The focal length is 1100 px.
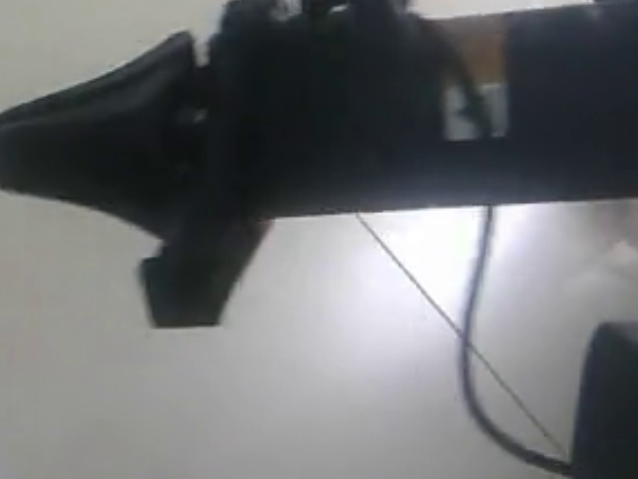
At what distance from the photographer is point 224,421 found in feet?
2.178

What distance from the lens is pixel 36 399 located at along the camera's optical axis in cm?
57.5

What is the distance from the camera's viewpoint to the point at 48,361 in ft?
1.962

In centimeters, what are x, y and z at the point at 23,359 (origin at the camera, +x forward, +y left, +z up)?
(58.8, 15.9, -6.5)

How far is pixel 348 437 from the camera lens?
0.734 metres

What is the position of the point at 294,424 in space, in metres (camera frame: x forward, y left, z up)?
(0.708, 0.016, -0.115)

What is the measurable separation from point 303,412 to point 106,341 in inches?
5.80

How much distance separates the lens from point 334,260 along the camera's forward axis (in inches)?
34.39

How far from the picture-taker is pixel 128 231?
723 mm

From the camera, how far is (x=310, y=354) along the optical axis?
2.518 ft

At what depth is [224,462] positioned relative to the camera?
2.109ft

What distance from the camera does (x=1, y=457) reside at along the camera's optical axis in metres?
0.537

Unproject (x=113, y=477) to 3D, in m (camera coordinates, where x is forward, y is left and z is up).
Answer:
(0.577, 0.107, -0.123)
